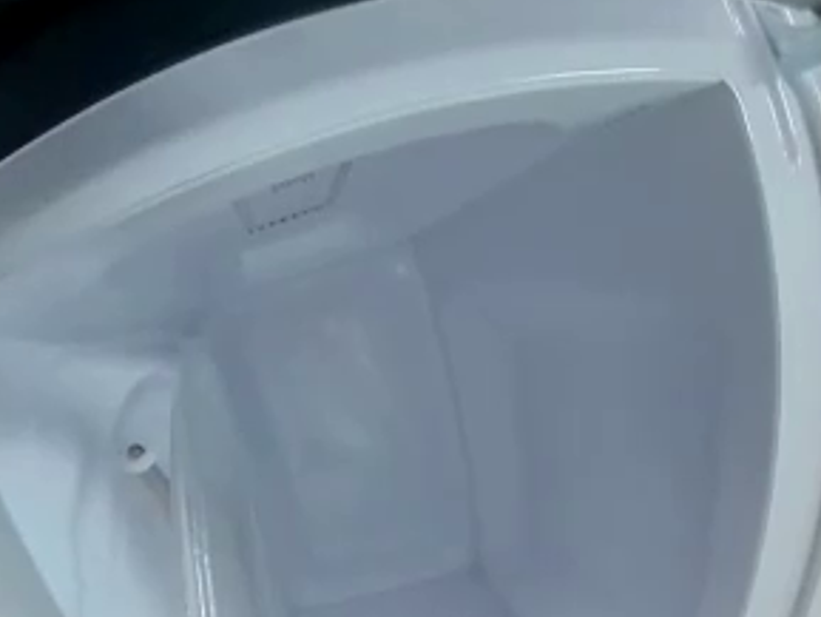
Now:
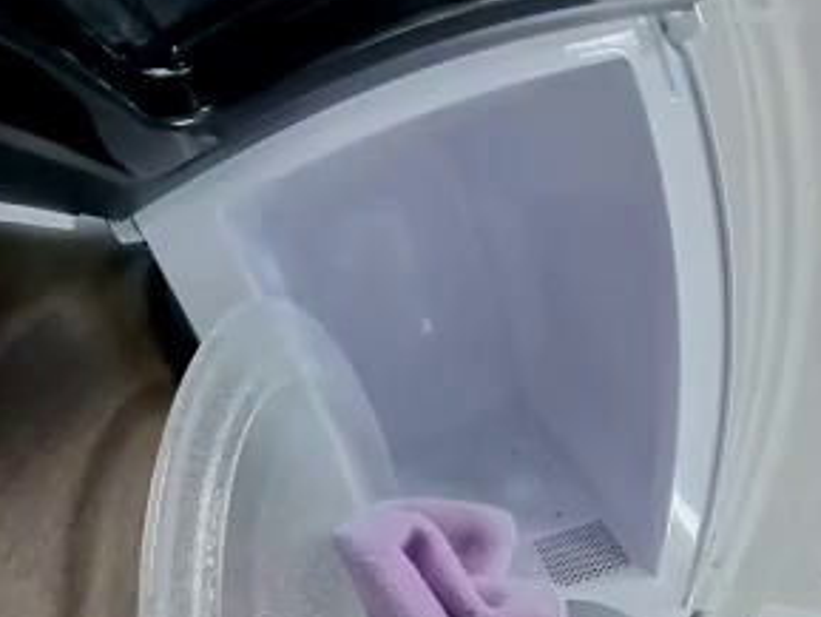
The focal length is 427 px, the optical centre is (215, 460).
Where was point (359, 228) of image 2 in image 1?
[300, 345]
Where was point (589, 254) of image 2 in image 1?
[593, 407]
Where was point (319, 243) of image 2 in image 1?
[250, 358]
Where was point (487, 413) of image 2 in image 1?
[439, 576]
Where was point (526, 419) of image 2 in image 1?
[487, 591]
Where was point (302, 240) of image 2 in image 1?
[229, 352]
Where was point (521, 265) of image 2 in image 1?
[495, 408]
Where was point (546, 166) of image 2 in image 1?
[543, 283]
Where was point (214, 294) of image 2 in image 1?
out of view
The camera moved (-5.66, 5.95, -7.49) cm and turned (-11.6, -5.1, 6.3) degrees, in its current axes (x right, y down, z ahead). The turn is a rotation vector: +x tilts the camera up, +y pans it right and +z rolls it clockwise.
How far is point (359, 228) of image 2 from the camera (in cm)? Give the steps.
Same point in image 1: (300, 345)
Lens distortion: too large to triangulate
Estimated depth ≈ 36.6 cm
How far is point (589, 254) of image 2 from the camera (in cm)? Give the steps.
Same point in image 1: (593, 407)
Lens distortion: too large to triangulate
Estimated depth ≈ 21.9 cm
